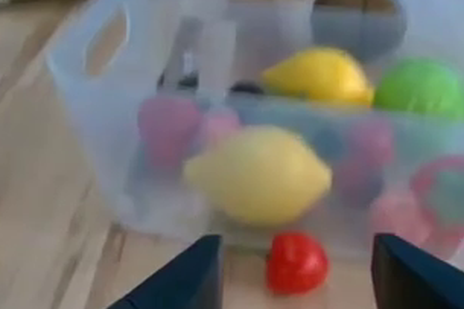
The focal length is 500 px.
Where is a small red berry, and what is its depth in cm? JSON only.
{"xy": [295, 262], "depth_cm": 19.6}
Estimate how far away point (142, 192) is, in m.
0.206
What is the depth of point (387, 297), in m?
0.094
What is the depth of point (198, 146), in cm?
18.1
